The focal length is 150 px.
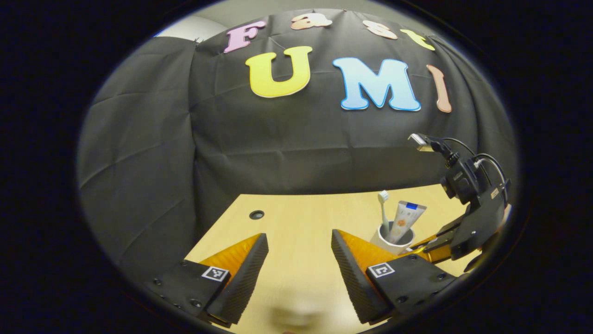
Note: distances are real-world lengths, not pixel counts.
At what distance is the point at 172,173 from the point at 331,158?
3.383 ft

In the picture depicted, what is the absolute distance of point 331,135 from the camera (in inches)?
26.94

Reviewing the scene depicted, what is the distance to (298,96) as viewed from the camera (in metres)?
0.657

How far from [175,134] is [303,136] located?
35.17 inches

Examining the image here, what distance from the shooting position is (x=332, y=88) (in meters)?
0.617

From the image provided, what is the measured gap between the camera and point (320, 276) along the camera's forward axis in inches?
10.50

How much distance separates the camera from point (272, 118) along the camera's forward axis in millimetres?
711

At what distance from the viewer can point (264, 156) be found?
77.7cm

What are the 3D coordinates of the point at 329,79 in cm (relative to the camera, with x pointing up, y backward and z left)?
(51.1, -60.3, -16.7)

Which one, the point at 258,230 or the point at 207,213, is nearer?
the point at 258,230

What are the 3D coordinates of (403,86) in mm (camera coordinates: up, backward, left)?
(487, -502, -565)

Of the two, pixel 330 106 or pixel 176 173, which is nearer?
pixel 330 106

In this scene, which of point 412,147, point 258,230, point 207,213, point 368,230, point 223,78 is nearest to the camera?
point 368,230

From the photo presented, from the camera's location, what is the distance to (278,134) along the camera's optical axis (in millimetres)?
730

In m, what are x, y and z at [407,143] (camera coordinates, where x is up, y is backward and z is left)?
(0.146, -0.595, -0.574)

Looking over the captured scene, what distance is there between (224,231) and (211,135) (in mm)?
663

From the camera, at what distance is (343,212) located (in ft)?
1.729

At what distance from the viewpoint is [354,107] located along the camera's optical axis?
0.626 m

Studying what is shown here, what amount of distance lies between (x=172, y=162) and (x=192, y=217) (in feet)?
1.594

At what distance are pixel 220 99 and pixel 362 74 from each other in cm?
82.9

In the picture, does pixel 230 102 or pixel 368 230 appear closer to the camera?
pixel 368 230

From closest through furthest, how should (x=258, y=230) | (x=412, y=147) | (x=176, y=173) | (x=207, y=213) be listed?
(x=258, y=230), (x=412, y=147), (x=176, y=173), (x=207, y=213)

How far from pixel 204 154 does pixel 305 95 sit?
0.754 m
